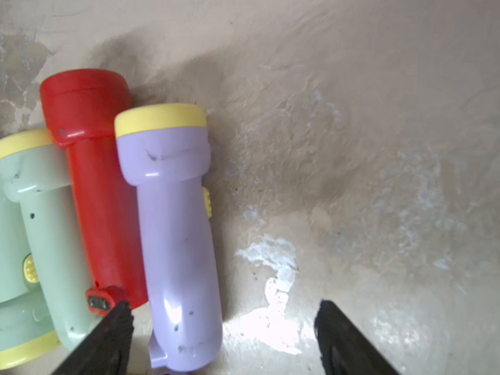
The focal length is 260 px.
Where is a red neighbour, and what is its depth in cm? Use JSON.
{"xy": [98, 190], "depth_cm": 13.9}
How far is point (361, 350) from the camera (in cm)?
7.1
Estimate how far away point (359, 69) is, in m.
0.13
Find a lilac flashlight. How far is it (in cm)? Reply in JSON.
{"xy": [176, 243], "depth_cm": 12.5}
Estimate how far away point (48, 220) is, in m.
0.15
